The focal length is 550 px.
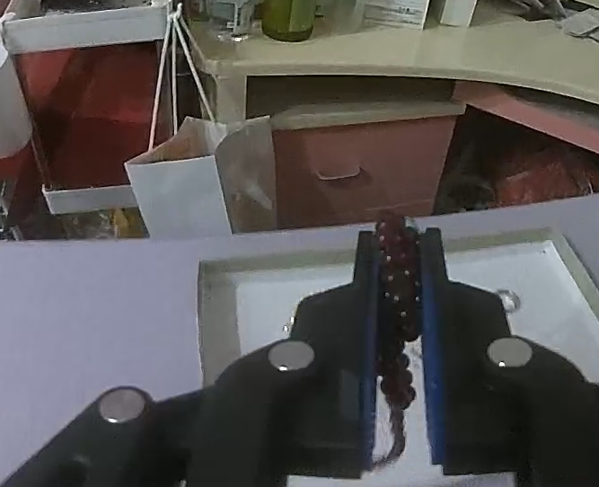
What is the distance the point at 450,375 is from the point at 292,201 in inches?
30.48

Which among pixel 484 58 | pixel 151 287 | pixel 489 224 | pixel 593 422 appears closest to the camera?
pixel 593 422

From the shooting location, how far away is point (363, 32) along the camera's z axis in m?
0.733

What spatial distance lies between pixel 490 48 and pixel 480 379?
77.7 centimetres

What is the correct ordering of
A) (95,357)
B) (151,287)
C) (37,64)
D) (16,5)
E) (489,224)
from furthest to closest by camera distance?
(37,64) > (16,5) > (489,224) > (151,287) > (95,357)

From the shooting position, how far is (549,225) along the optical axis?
477 millimetres

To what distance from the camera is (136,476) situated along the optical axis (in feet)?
0.222

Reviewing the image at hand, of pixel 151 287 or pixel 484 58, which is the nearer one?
pixel 151 287

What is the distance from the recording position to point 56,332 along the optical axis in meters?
0.376

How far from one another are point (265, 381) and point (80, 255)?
38.5 centimetres

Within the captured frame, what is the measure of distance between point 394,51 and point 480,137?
454 millimetres

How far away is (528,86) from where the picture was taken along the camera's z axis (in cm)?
75.5

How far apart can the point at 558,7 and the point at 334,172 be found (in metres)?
0.493

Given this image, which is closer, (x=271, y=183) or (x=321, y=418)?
(x=321, y=418)

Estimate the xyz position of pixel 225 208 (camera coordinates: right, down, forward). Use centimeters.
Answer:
(-9.1, -4.0, 67.7)

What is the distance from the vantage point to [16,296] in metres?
0.390

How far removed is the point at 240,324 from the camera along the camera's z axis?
39.5 centimetres

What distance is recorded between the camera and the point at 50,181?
70.2 cm

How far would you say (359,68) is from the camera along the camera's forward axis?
68.4 cm

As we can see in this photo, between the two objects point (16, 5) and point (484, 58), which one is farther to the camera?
point (484, 58)

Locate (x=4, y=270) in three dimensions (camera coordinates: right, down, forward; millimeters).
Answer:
(-241, 34, 406)

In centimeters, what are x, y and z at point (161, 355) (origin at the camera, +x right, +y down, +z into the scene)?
(-9.7, 8.0, 37.4)

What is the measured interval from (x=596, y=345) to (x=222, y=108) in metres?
0.510
